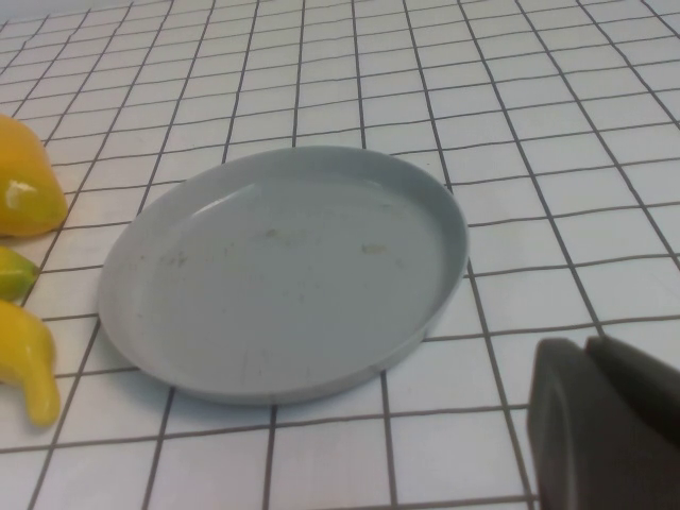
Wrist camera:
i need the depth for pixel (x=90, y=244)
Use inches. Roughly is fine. 17 inches
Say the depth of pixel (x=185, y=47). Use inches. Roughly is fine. 26 inches
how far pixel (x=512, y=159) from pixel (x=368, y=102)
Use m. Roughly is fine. 0.14 meters
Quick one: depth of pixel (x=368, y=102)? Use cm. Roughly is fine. 52 centimeters
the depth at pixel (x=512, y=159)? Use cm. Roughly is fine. 43 centimeters
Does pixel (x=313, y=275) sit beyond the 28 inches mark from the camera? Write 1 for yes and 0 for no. 0
